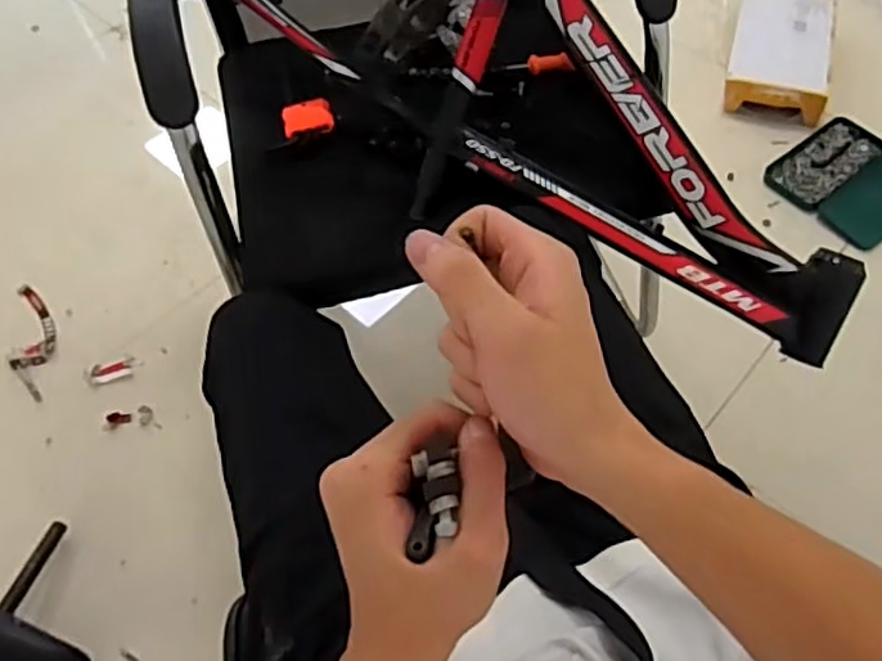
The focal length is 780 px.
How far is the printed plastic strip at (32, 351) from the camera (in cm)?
125.5
